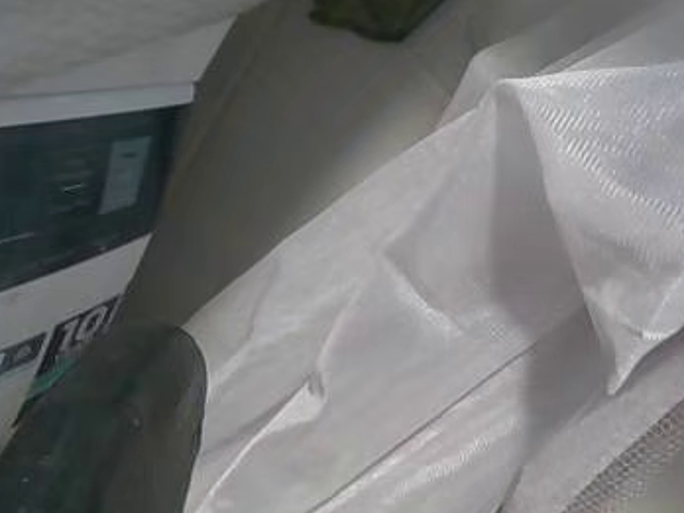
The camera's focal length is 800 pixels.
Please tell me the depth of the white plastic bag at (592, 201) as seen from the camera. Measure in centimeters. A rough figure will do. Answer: About 27 cm.
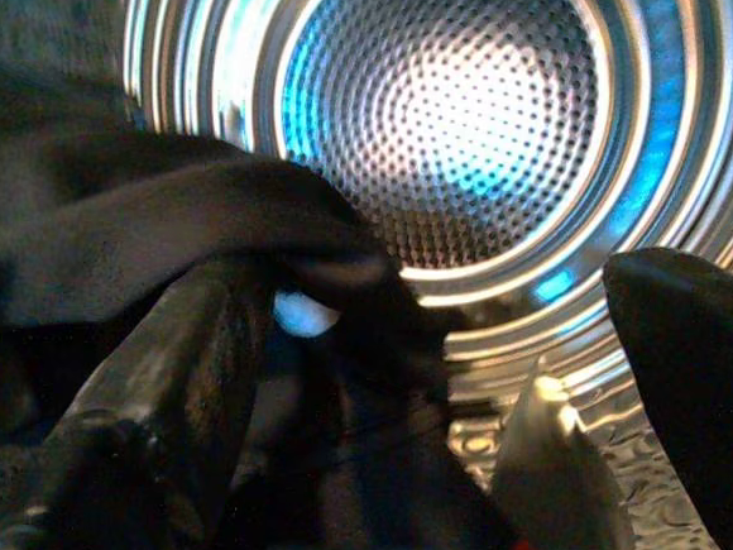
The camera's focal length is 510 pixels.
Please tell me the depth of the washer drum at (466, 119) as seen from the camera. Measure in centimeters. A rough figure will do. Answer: About 50 cm.
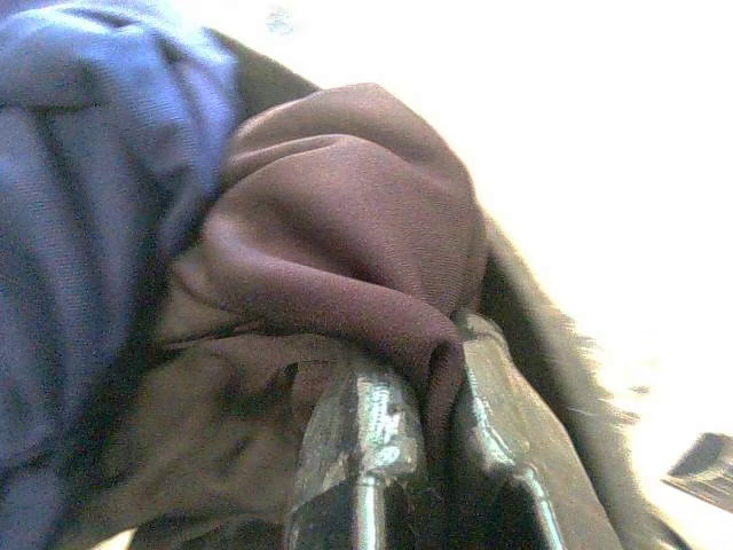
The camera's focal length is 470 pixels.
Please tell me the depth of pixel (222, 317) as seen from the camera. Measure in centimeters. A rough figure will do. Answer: About 10 cm.
